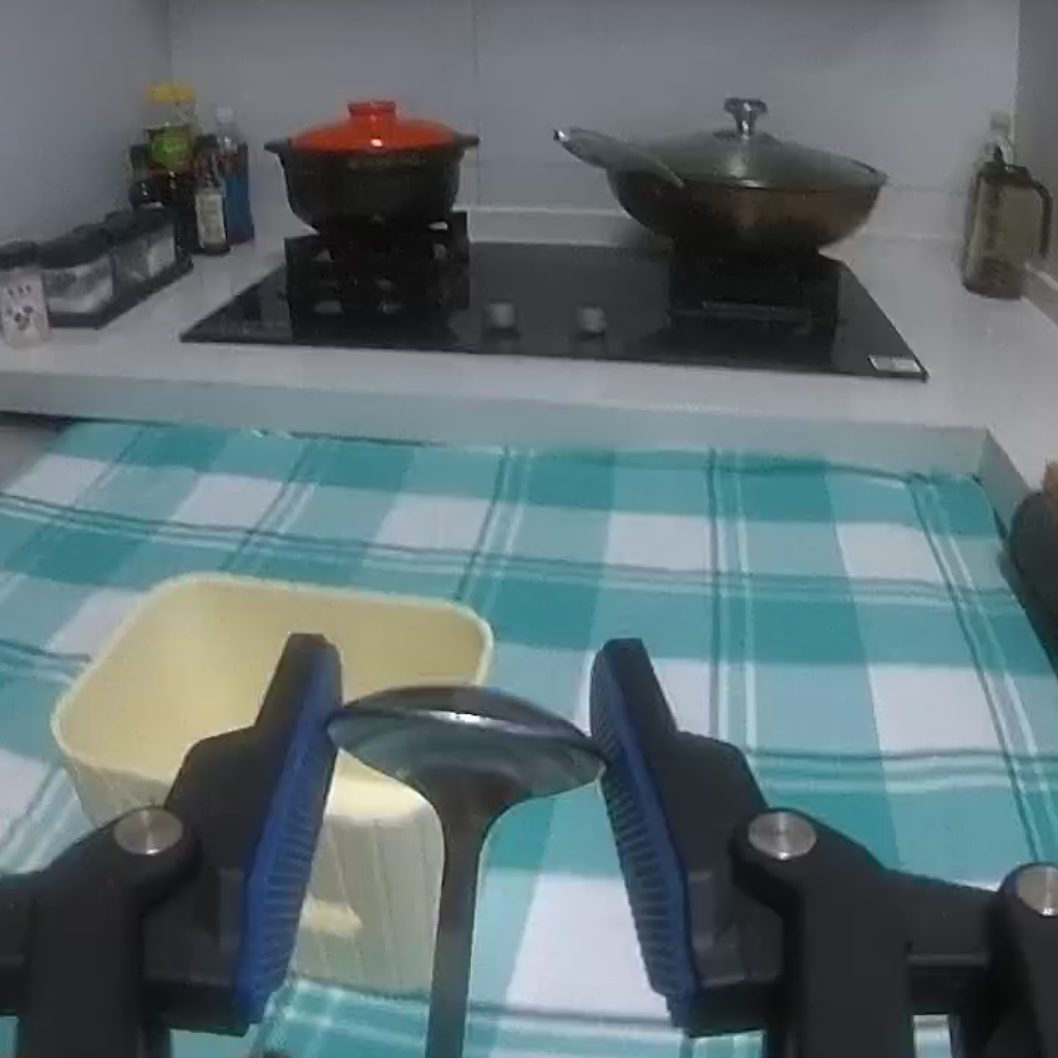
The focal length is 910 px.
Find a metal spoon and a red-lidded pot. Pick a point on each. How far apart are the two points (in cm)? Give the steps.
Metal spoon: at (480, 753), depth: about 10.4 cm
Red-lidded pot: at (366, 167), depth: about 94.4 cm
Gap in the image plane: about 32.5 cm
Depth gap = 94.4 - 10.4 = 84.0 cm
Distance = sqrt(gap in the image plane^2 + depth gap^2) = sqrt(32.5^2 + 84.0^2) = 90.1 cm
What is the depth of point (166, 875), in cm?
6.8
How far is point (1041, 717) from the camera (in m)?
0.441
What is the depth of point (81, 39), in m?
1.033
